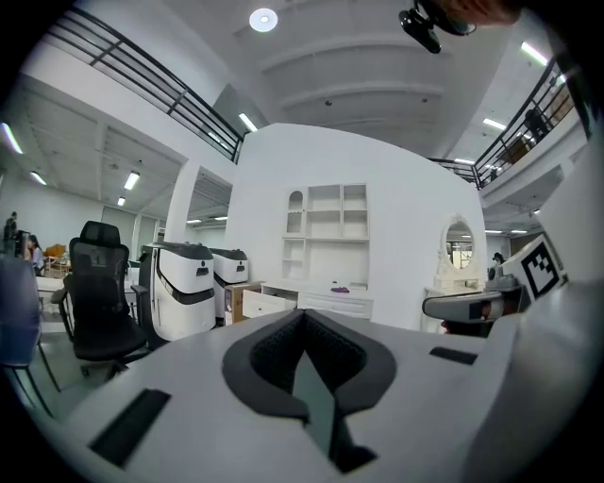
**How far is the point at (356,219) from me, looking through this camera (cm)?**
164.8

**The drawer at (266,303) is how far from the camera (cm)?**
98.2

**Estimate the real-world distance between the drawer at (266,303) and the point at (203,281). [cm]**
67.1

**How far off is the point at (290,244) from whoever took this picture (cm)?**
184.3

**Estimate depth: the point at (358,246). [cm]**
160.3

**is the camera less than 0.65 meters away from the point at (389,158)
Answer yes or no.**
No.

